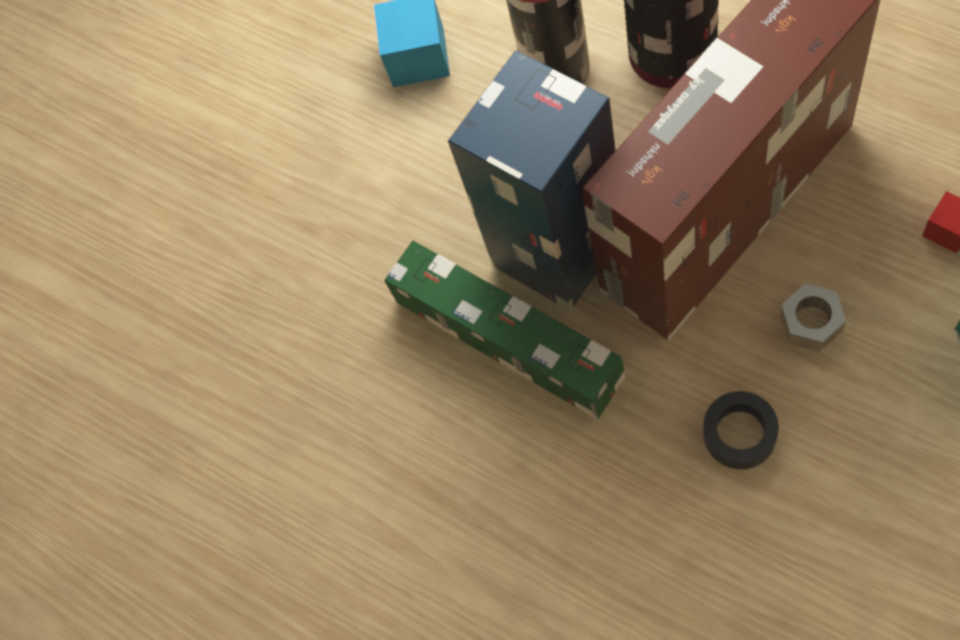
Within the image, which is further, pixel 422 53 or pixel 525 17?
pixel 422 53

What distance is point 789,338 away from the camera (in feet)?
2.90

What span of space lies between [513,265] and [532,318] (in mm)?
52

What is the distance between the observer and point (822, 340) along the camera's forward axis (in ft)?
2.86

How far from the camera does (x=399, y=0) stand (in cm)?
99.6

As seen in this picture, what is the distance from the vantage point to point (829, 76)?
2.684 ft

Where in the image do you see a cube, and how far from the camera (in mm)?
(411, 41), 980 mm

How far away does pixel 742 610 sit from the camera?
834 millimetres

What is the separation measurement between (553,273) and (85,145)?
1.405ft

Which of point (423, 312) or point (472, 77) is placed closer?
point (423, 312)

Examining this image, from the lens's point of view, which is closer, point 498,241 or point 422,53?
point 498,241

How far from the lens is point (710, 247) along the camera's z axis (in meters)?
0.84

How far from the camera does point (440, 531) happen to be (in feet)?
2.90

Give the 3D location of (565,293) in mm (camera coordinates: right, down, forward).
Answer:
(60, -19, 898)

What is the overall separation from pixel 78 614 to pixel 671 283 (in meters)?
0.48

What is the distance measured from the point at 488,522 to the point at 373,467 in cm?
9.3

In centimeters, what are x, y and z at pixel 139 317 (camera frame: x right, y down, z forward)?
(-26.2, -0.2, 98.3)

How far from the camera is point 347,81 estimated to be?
3.387ft
